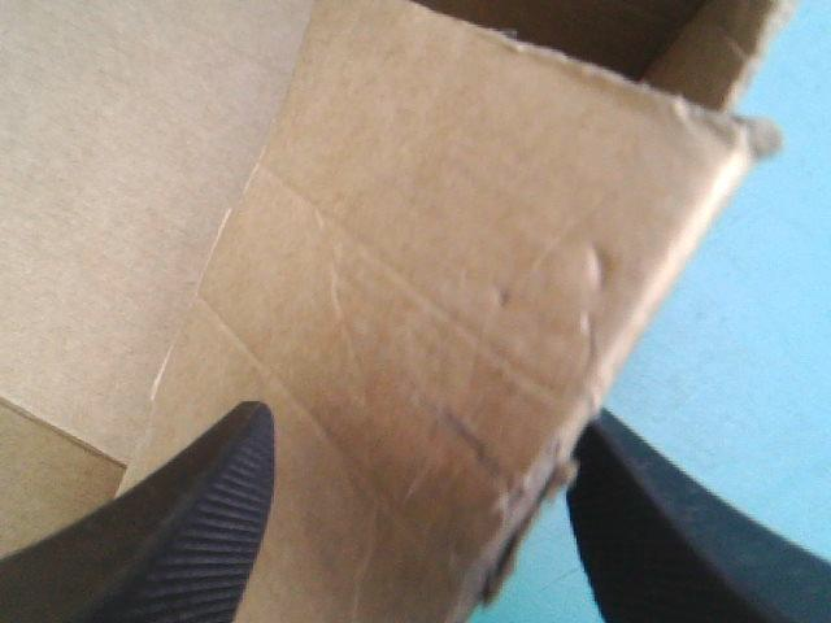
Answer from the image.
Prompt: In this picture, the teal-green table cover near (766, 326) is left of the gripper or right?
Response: right

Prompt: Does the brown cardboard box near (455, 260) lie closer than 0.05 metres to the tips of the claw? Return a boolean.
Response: true

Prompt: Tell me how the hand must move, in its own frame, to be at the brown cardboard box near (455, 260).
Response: 7 millimetres to the right, 33 millimetres up, 16 millimetres forward

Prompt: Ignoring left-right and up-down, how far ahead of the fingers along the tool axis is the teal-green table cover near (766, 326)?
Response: around 86 millimetres

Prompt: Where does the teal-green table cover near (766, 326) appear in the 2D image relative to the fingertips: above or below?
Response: above

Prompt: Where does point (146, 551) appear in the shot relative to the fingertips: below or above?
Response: below

